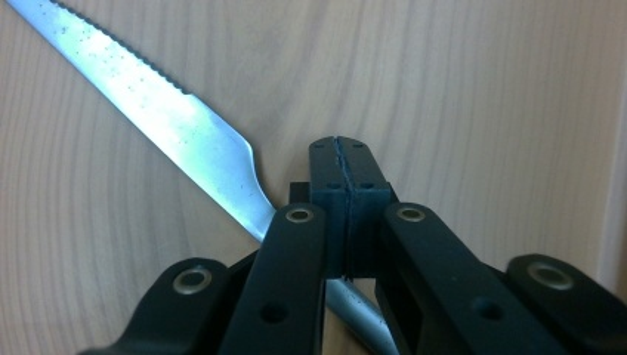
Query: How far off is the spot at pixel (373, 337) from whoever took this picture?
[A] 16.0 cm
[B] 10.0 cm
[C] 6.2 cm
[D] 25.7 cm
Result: [B]
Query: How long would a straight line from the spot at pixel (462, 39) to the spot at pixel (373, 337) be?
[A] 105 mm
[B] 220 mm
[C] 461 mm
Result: [A]
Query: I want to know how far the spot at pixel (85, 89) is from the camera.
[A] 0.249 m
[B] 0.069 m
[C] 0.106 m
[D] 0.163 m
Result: [C]
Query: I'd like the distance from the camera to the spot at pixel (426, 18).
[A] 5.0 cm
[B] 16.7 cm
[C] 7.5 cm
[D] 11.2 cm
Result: [D]
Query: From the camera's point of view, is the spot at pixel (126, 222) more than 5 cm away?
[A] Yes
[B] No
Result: [A]
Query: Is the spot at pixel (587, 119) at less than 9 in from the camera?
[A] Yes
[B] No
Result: [A]
